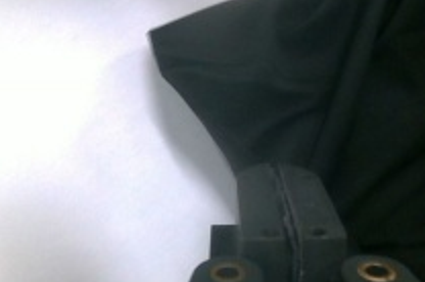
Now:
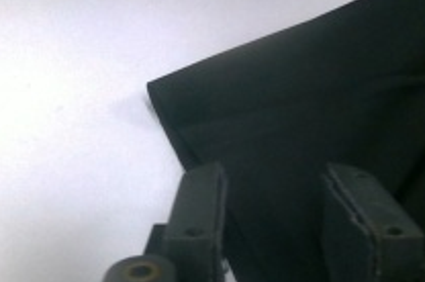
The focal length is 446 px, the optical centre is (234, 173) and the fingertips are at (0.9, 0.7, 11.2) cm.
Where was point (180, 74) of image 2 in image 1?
[179, 24]
